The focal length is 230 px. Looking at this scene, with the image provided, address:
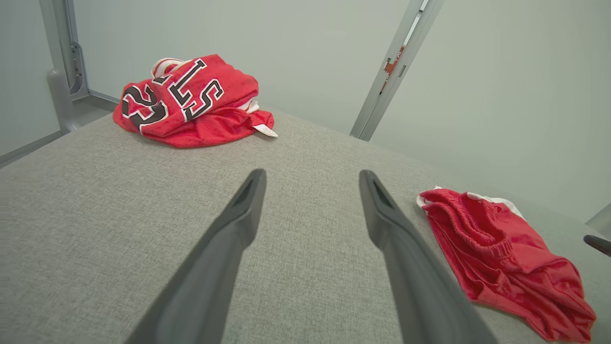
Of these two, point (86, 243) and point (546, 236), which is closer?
point (86, 243)

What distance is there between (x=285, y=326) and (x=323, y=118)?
0.67 meters

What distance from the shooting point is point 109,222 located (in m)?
0.18

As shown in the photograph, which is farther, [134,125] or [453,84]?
[453,84]

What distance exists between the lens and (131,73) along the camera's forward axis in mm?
778

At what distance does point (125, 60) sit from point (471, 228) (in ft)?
3.35

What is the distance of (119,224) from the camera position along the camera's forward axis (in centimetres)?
18.6

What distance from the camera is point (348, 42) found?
0.65m

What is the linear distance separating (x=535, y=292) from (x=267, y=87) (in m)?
0.74

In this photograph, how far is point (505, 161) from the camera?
767mm

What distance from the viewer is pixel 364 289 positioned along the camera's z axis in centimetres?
20.3

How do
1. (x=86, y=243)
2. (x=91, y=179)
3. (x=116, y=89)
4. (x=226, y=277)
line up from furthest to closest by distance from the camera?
1. (x=116, y=89)
2. (x=91, y=179)
3. (x=86, y=243)
4. (x=226, y=277)

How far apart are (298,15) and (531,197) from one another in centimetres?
101.4

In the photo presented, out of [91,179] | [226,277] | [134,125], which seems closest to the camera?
[226,277]

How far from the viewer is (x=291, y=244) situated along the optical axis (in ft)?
0.71

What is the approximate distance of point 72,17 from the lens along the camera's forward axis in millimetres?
701

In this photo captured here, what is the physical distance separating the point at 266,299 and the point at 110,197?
0.537ft

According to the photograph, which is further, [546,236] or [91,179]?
[546,236]

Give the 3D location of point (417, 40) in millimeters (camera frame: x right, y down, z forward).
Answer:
(306, -337, 627)

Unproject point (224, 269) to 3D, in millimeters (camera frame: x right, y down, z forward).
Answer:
(-23, 29, 64)

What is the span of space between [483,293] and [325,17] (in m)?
0.67

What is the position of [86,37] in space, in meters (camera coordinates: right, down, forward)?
(-0.725, -0.417, 0.733)

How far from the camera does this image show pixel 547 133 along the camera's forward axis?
70.1 centimetres
